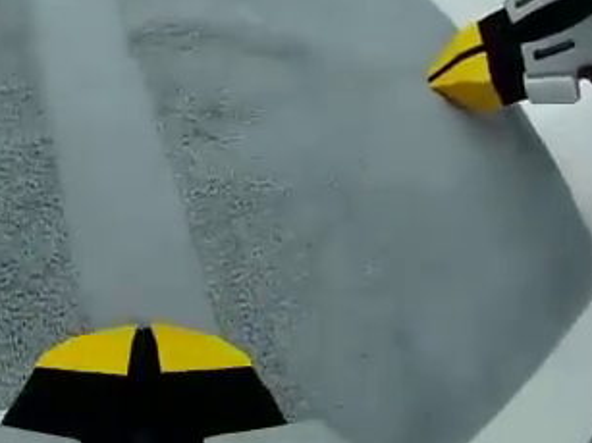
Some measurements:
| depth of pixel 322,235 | 0.158 m |
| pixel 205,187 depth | 0.147 m |
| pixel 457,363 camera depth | 0.158 m |
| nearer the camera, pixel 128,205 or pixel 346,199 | pixel 128,205 |
